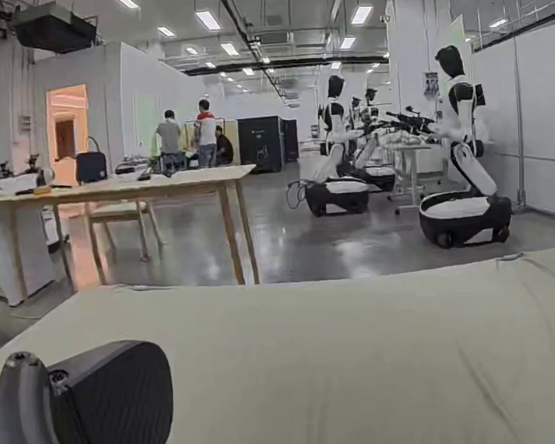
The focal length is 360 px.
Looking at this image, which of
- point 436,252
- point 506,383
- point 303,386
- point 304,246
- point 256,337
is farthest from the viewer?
point 304,246

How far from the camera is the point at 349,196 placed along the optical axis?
3.788 m

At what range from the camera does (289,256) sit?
285.8 cm

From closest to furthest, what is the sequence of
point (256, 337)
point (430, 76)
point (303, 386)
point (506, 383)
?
1. point (506, 383)
2. point (303, 386)
3. point (256, 337)
4. point (430, 76)

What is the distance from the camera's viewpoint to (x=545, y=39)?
2168 mm

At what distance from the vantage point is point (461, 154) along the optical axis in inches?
93.36

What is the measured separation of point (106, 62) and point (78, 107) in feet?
3.530

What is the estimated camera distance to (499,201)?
228.3 centimetres

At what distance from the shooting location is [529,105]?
259.7 centimetres

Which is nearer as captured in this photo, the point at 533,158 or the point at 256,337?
the point at 256,337

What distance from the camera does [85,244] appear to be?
3746 mm

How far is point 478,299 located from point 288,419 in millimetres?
595

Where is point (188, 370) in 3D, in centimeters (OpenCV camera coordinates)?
(-20.9, 32.6, 75.6)

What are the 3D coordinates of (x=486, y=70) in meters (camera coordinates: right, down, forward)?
(2.204, -1.630, 3.145)

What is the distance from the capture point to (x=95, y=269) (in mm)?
2931

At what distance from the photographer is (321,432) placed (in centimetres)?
53.2

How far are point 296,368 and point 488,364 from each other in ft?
1.270

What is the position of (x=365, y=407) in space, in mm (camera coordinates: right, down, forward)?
(135, 329, 571)

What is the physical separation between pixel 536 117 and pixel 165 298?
127.43 inches

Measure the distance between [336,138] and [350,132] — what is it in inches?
6.40

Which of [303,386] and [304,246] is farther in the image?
[304,246]

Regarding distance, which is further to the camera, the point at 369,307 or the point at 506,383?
the point at 369,307

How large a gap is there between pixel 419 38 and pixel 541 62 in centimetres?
324.5
